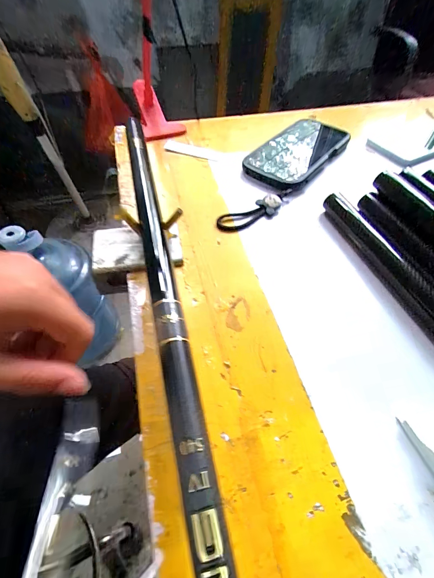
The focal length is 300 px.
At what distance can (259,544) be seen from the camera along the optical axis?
0.156 meters

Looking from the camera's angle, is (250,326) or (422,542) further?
(250,326)

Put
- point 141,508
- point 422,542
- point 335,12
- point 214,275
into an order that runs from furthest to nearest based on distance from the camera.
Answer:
point 335,12 → point 141,508 → point 214,275 → point 422,542

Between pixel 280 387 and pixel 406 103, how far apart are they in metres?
0.521

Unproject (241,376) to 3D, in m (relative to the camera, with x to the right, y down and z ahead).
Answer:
(0.018, 0.063, 0.212)

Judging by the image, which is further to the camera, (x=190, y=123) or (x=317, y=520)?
(x=190, y=123)

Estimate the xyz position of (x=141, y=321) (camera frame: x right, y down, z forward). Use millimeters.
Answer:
(-61, 26, 237)

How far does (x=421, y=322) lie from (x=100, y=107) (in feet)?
4.765

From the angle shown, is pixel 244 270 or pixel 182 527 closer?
pixel 182 527

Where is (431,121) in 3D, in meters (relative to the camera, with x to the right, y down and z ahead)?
(0.339, -0.265, 0.466)

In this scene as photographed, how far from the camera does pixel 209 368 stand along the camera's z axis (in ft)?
0.700

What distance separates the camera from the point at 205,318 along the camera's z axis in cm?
24.0

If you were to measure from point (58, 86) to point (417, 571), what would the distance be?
153.9 cm

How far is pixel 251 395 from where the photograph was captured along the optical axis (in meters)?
0.204

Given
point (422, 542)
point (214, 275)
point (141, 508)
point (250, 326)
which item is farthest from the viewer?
point (141, 508)

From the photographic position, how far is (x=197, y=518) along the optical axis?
134 millimetres

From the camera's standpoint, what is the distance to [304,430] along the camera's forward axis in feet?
0.624

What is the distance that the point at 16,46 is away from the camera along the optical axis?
3.506ft

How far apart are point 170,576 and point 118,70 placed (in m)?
1.375

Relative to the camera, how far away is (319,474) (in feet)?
0.578

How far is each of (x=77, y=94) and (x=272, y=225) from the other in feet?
4.107

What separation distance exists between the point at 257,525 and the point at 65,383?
13.4 centimetres

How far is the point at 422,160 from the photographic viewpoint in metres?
0.386
